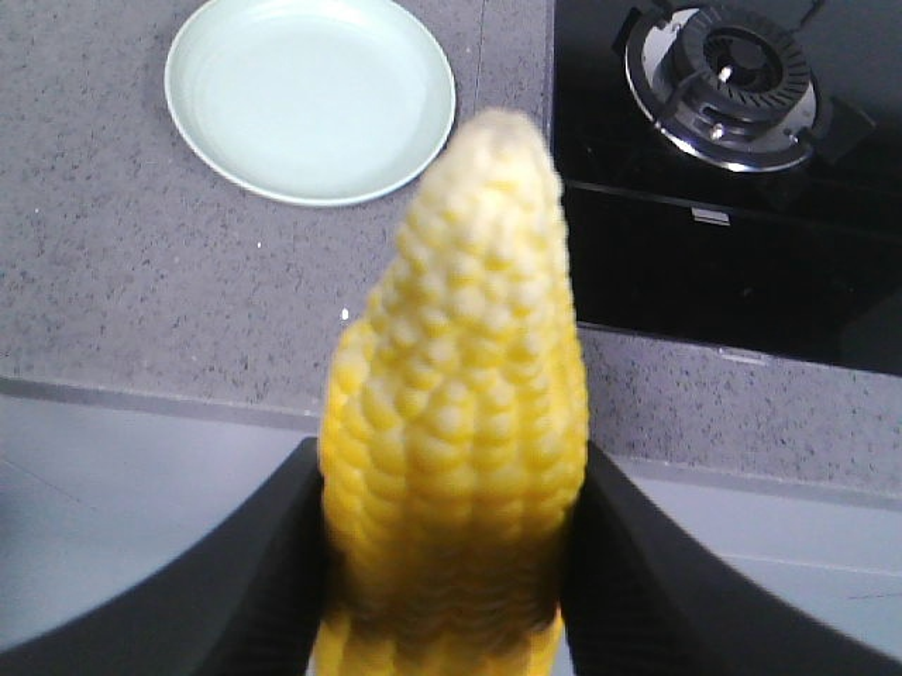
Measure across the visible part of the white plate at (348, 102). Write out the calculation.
Real size ≈ 19.2 cm
Opposite edges: (168, 102), (454, 102)
Size in pixels = 454 - 168 = 286 px
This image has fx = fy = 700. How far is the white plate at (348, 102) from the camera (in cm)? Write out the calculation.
Depth = focal length * real size / size in pixels = 700 * 19.2 / 286 = 47.0 cm
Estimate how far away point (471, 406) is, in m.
0.087
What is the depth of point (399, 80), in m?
0.523
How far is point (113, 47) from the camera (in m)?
0.500
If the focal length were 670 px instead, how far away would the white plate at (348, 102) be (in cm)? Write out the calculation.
Depth = focal length * real size / size in pixels = 670 * 19.2 / 286 = 45.0 cm
